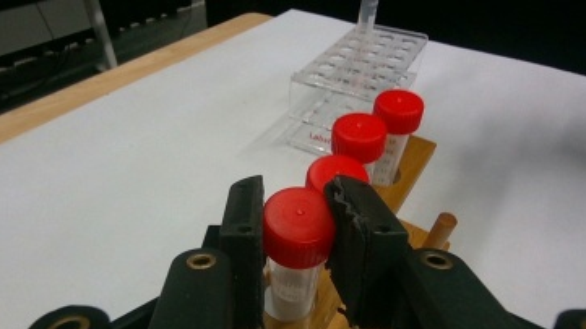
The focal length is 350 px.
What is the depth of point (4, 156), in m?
0.337
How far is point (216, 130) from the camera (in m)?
0.368
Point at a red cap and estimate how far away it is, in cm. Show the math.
Location: (299, 230)
Opposite edges: (299, 188), (299, 268)
Span in pixels = 268 - 188 = 80 px
True span ≈ 2.0 cm
Distance = focal length × true span / span in pixels = 350 × 2.0 / 80 = 8.8 cm
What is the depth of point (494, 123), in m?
0.377
